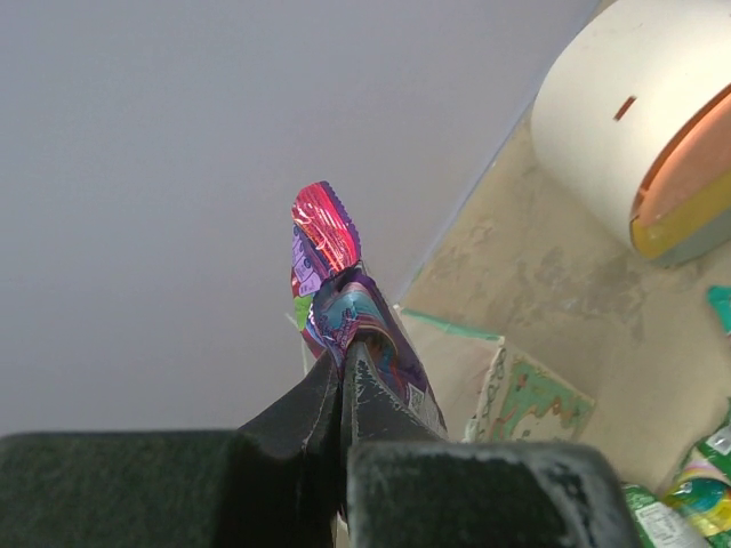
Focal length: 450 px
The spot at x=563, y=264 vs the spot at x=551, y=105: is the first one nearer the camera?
No.
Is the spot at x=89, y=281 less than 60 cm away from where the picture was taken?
Yes.
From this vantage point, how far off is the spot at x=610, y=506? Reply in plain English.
The depth is 3.0 cm.
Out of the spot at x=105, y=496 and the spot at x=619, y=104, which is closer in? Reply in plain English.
Going with the spot at x=105, y=496.
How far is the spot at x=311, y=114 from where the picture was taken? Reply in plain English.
About 56.1 cm.
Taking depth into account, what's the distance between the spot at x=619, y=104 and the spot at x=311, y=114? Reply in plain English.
Looks like 34.5 cm.
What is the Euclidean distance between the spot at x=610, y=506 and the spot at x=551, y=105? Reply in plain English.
roughly 51.5 cm
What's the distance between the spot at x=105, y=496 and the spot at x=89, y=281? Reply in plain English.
Straight line: 54.1 cm.
